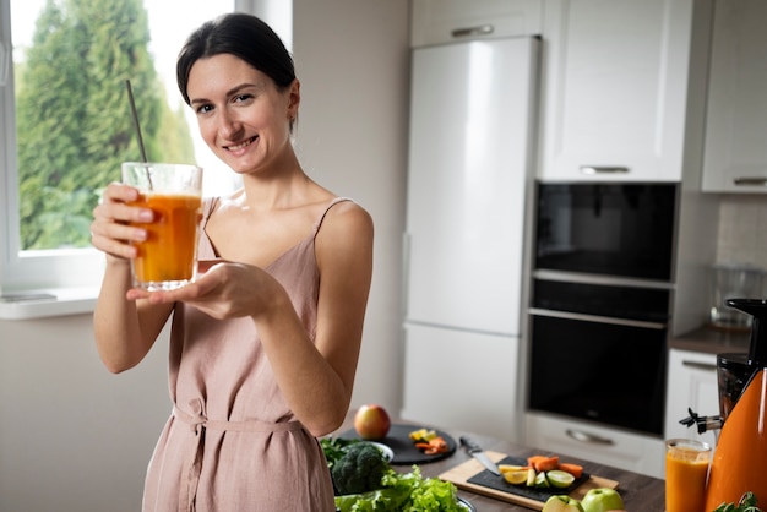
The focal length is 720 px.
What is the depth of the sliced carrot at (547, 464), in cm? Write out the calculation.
Edges: (532, 464), (558, 464)
Actual size ≈ 5.7 cm
Size in the image = 558 - 532 = 26 px
Distance from the camera = focal length · actual size / size in the image = 720 · 5.7 / 26 = 157.8 cm
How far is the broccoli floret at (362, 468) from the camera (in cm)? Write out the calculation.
Edges: (331, 468), (385, 468)
Actual size ≈ 10.9 cm
Size in the image = 385 - 331 = 54 px
Distance from the camera = focal length · actual size / size in the image = 720 · 10.9 / 54 = 145.3 cm
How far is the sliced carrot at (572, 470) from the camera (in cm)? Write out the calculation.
Edges: (560, 463), (582, 475)
Actual size ≈ 5.5 cm
Size in the image = √((582 - 560)² + (475 - 463)²) = 25 px
Distance from the camera = focal length · actual size / size in the image = 720 · 5.5 / 25 = 158.4 cm
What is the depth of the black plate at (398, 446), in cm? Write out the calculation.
Edges: (342, 438), (454, 438)
Actual size ≈ 27.5 cm
Size in the image = 454 - 342 = 112 px
Distance from the camera = focal length · actual size / size in the image = 720 · 27.5 / 112 = 176.8 cm
